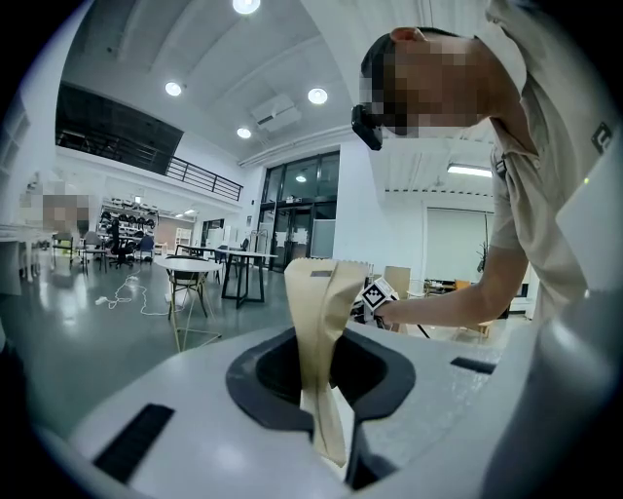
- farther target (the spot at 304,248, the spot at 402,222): the spot at 304,248
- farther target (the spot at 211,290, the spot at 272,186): the spot at 272,186
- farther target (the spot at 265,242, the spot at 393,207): the spot at 265,242
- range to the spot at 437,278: 9.8 feet
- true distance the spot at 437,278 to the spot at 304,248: 13.3 feet
